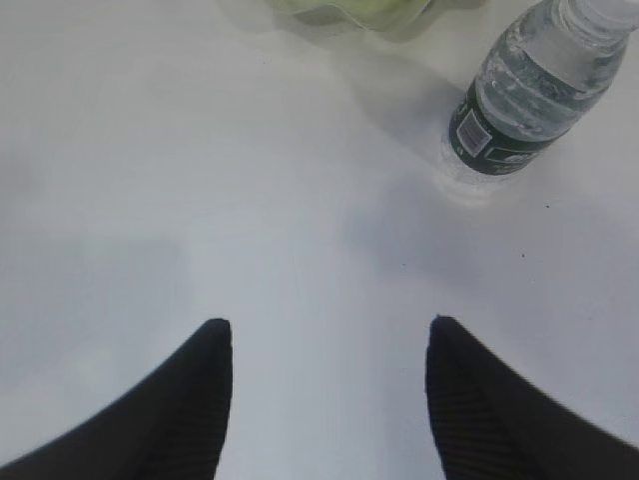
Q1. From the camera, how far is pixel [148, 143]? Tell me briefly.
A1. Depth: 35.0 cm.

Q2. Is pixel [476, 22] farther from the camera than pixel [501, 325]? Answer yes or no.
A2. yes

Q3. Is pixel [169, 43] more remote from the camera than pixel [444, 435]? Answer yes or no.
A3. yes

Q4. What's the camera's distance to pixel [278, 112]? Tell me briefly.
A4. About 36.0 cm from the camera.

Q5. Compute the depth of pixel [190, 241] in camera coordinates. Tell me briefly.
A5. Looks like 33.4 cm.

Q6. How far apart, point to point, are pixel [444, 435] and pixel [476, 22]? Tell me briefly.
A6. About 35.7 cm.

